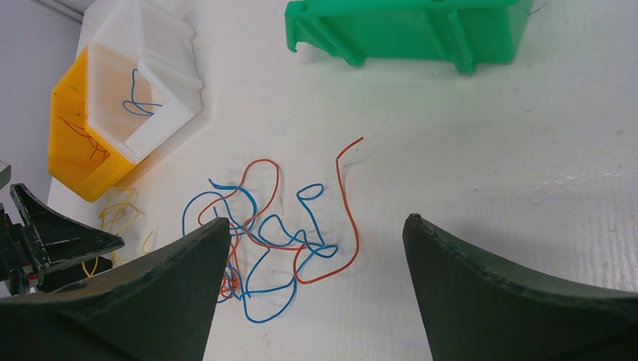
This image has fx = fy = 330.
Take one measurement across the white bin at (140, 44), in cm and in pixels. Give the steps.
Real span ≈ 14.7 cm
Opposite edges: (86, 81), (201, 81)
Span in the image = 201 - 86 = 115 px
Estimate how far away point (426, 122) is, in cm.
23.4
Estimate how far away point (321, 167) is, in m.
0.28
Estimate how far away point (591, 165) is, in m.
0.18
